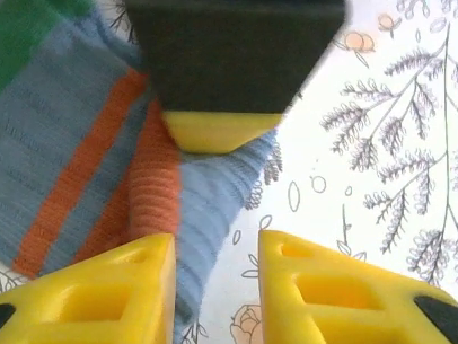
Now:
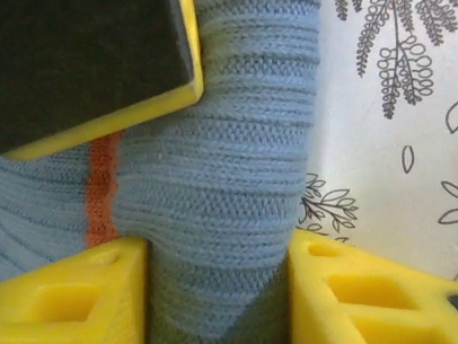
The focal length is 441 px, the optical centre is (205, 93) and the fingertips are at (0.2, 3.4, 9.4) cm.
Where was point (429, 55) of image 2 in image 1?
[262, 188]
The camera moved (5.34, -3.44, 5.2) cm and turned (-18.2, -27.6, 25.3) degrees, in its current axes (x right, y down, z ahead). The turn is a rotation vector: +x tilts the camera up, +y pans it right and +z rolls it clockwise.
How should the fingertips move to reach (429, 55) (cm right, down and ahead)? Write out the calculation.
In image 1: (262, 188)
Lens distortion: small
Without the rotation = (262, 188) rotated by (18.2, 27.6, -25.3) degrees = (518, -42)
Disparity in y = -42 − 55 = -97 px
Pixels from centre = -42 − 93 = -135 px
Depth = (focal length × move down − pixels from centre × move ahead) / disparity = (441 × (-3.44) − (-135) × 5.2) / (-97) = (-1517.04 − (-702)) / (-97) = -815.04 / (-97) = 8.4 cm
Right of the camera = (x − centre x) × depth / focal length = (429 − 205) × 8.4 / 441 = 4.3 cm
Down from the camera = (y − centre y) × depth / focal length = (55 − 93) × 8.4 / 441 = -0.7 cm
From the fingertips = (right, down, depth) − fingertips = (4.3, -0.7, 8.4) − (0.2, 3.4, 9.4) = (4.1, -4.1, -1.0) cm
Would closing now pinch that exact spot? no
